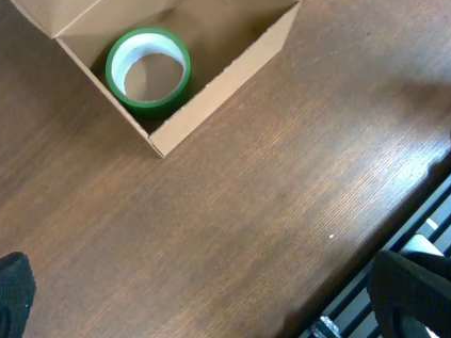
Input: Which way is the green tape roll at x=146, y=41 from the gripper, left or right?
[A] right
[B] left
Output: B
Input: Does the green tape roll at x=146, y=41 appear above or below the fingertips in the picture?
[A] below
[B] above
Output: B
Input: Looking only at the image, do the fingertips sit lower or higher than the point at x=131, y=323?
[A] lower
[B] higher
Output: B
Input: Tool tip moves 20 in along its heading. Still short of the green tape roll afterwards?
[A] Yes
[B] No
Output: B
